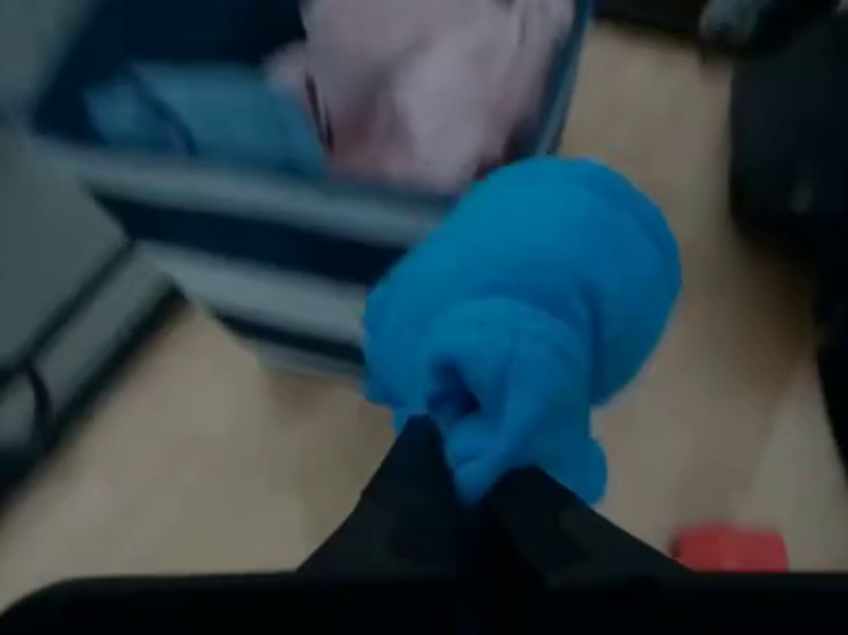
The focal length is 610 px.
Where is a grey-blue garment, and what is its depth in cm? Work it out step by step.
Position in the image: (210, 112)
Edges: (87, 97), (311, 123)
Apparent span = √((311 − 87)² + (123 − 97)²) = 226 px
True span ≈ 12.7 cm
Depth = focal length × true span / apparent span = 610 × 12.7 / 226 = 34.3 cm
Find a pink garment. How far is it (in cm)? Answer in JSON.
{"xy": [415, 74], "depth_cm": 32.5}
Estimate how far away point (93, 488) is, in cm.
47.6
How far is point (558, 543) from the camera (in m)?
0.06
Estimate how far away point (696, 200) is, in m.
0.53
